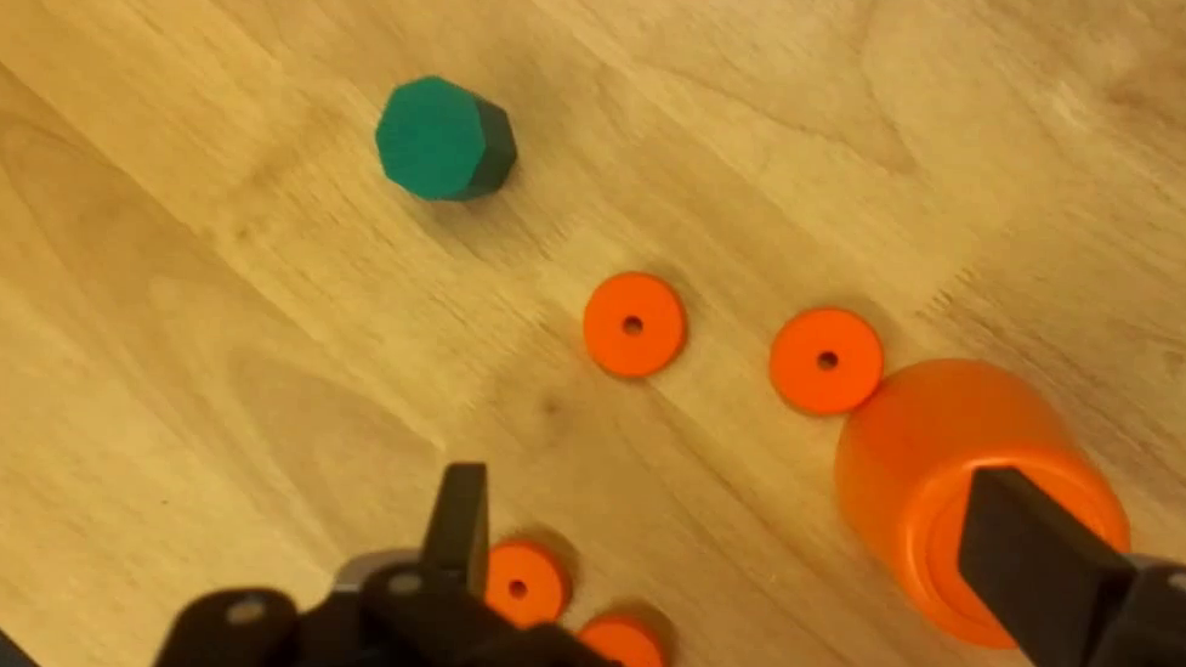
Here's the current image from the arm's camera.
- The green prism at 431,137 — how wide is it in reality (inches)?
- The green prism at 431,137: about 1.9in.
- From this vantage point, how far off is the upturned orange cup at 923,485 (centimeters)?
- Its depth is about 23.6cm.
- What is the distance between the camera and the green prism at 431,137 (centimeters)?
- Maybe 29.2cm.
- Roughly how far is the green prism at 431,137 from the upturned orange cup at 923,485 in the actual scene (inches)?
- I get 7.2in.
